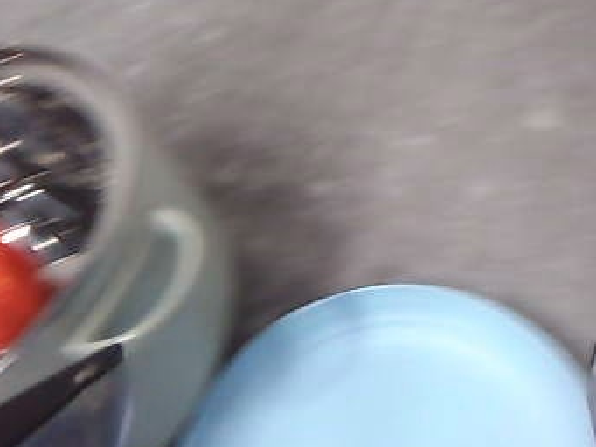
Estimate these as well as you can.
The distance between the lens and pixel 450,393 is 38 cm.
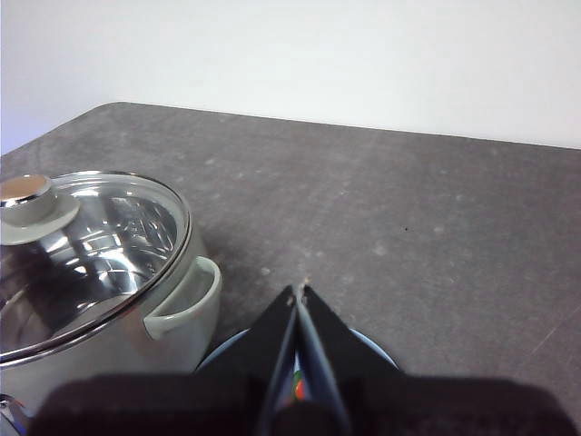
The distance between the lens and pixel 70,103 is 108 cm.
